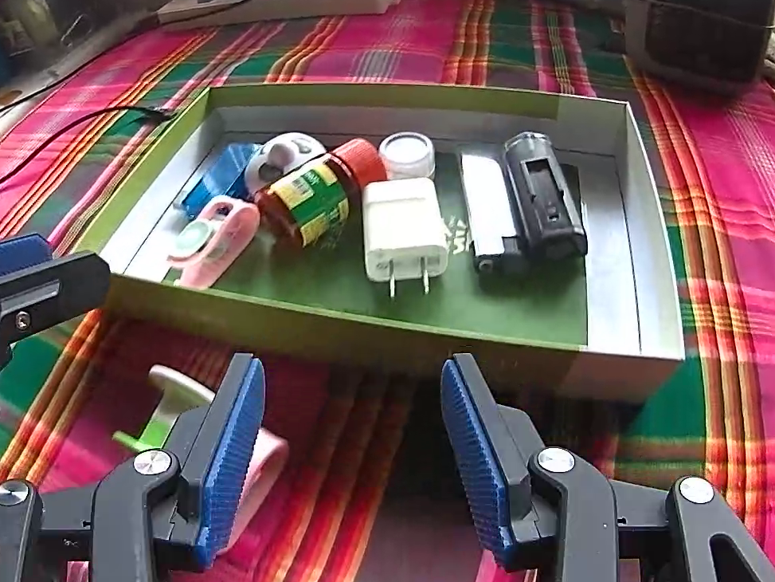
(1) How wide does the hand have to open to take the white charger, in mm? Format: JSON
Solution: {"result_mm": 33}
